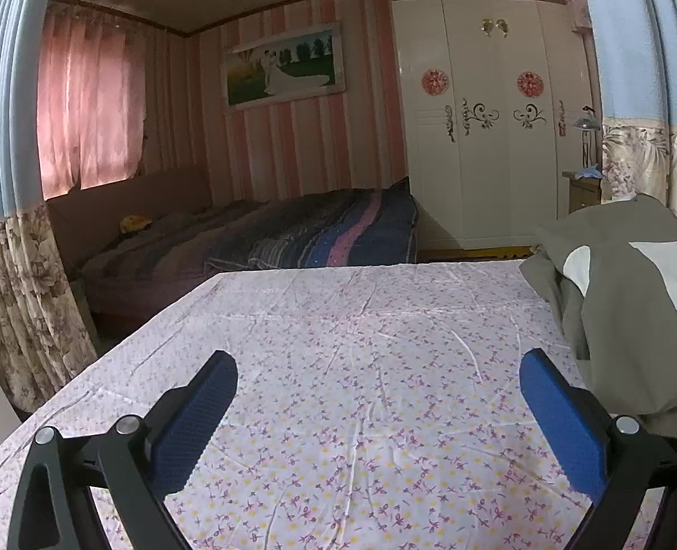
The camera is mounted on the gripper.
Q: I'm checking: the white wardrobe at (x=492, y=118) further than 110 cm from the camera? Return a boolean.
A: true
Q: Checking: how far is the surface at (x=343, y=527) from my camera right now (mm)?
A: I'd estimate 158 mm.
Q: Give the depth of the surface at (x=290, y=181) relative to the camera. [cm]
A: It's roughly 334.8 cm from the lens.
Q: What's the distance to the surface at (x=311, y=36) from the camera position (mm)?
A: About 2744 mm from the camera.
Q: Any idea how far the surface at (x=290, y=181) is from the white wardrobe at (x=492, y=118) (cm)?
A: Estimated: 200.6 cm.
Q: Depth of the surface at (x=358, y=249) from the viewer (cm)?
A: I'd estimate 140.0 cm.
